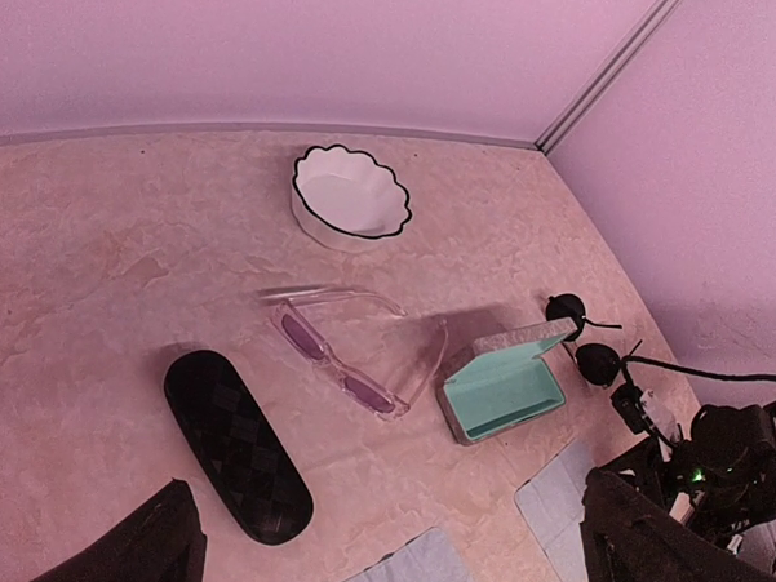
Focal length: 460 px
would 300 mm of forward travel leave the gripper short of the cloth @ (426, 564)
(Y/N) N
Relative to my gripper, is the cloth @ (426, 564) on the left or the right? right
